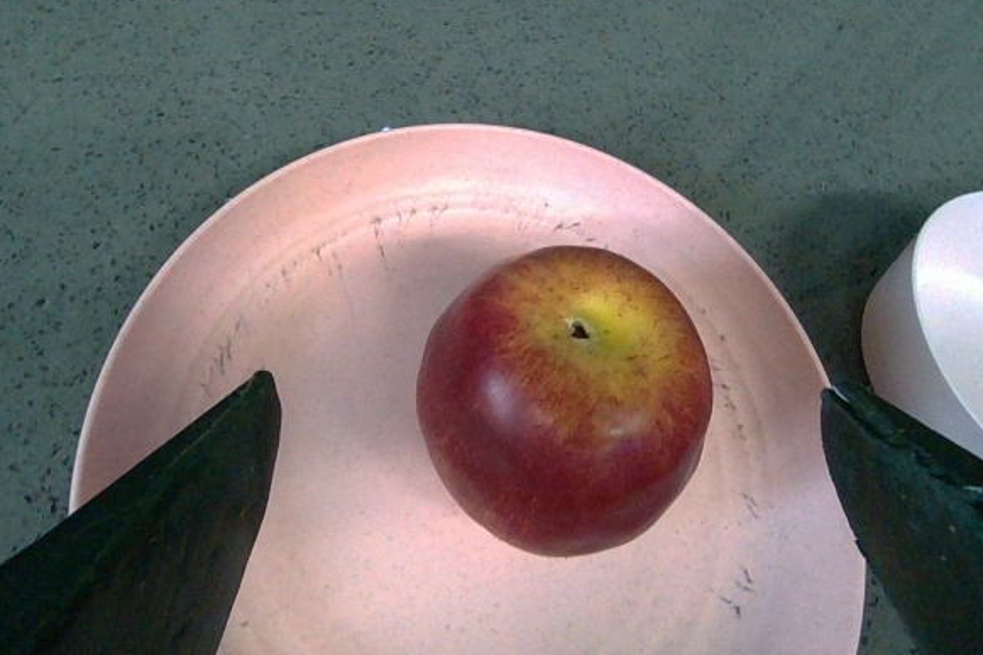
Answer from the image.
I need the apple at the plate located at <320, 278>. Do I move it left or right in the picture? Left.
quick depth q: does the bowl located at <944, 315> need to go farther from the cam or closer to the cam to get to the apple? Closer.
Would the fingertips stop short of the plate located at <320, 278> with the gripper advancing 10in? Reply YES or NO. NO.
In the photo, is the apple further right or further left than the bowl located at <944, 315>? Left.
